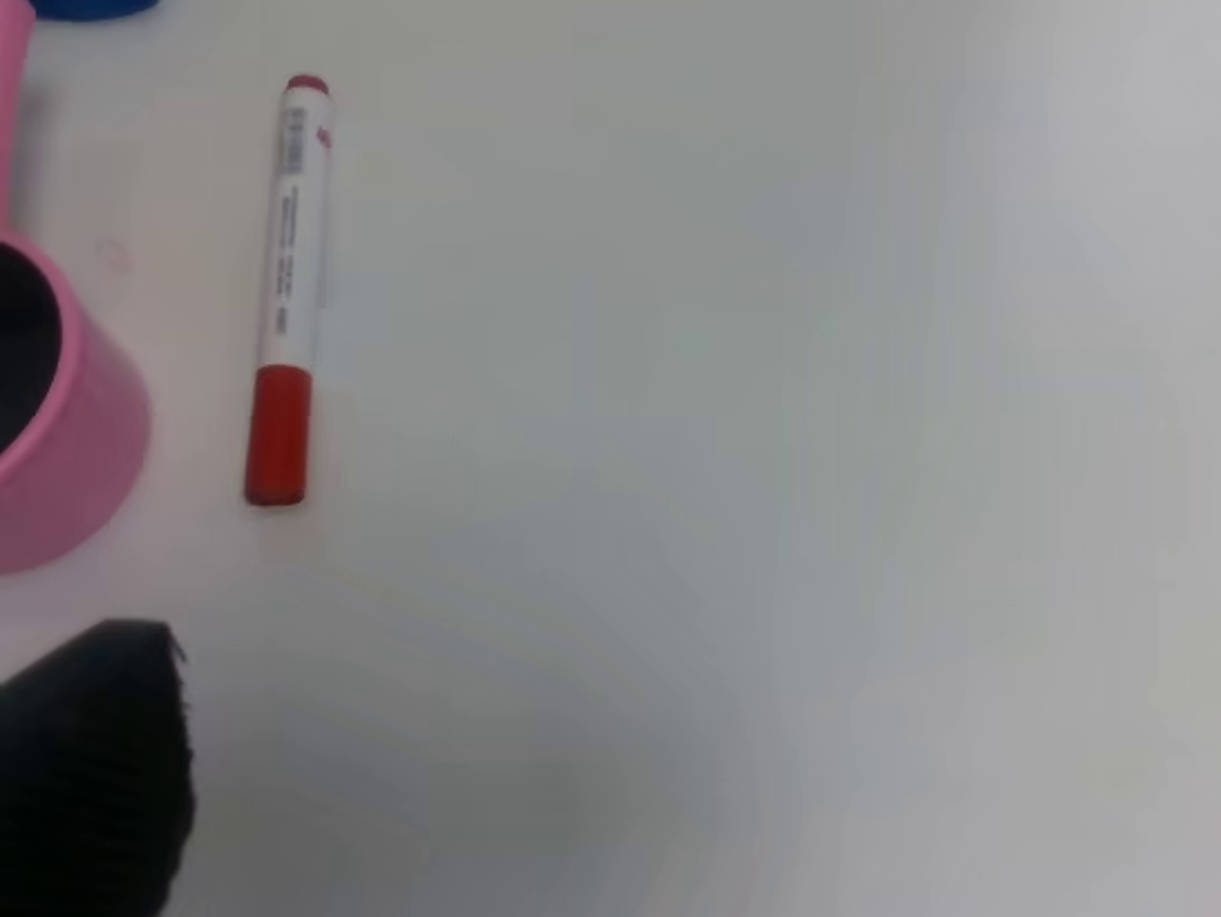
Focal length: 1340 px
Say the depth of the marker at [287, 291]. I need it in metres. 0.391 metres
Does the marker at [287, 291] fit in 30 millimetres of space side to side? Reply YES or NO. YES
